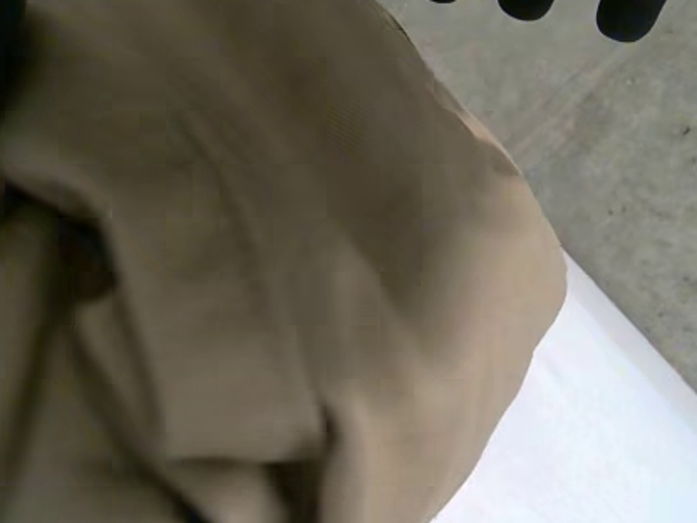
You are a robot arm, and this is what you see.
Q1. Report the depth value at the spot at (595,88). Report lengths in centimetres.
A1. Around 64.0 cm.

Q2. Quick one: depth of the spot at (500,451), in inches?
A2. Around 8.3 in.

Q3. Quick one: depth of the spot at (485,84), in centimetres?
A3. Around 69.3 cm.

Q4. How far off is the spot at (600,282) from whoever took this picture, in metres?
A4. Around 0.640 m.

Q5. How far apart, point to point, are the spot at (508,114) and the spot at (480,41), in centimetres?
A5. Around 8.7 cm.

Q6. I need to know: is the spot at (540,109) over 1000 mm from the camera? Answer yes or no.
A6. No.

